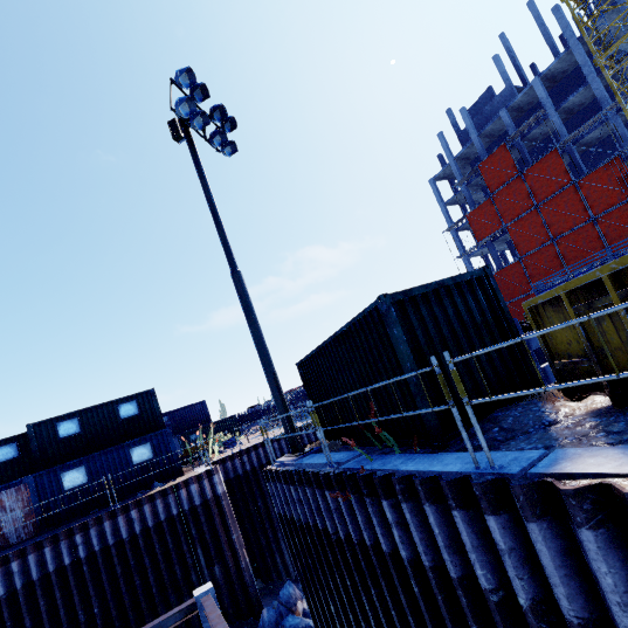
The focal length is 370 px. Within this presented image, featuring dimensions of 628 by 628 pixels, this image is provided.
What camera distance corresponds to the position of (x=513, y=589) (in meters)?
3.82

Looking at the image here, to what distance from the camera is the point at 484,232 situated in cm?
4445

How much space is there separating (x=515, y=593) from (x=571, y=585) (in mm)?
911

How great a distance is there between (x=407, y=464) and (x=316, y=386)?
16.8ft

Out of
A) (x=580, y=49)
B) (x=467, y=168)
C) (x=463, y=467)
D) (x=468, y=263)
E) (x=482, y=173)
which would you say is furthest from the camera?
(x=467, y=168)

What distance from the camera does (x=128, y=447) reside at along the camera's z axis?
18.7 m

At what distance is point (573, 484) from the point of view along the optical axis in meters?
3.10

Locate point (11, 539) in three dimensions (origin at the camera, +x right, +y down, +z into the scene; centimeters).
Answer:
(-1270, 954, 1583)

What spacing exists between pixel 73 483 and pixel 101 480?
2.49 meters

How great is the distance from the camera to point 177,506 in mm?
16492

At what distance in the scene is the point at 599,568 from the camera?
285 centimetres

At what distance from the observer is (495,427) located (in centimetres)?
539

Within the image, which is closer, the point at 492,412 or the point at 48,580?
the point at 492,412

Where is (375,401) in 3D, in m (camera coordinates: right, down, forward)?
(1.24, 1.74, 7.22)

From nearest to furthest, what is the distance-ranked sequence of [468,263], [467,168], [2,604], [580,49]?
1. [2,604]
2. [580,49]
3. [468,263]
4. [467,168]

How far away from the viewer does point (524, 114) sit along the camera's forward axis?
144ft

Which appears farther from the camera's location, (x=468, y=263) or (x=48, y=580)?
(x=468, y=263)

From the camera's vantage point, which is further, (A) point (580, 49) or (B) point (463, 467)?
(A) point (580, 49)

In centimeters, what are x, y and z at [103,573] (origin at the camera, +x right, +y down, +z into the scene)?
(-830, 1033, 1466)

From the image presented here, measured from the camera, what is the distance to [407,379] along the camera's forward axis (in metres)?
5.96

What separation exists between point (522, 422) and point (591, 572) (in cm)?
228

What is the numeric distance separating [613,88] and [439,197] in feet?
93.4

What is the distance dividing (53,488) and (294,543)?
1342 centimetres
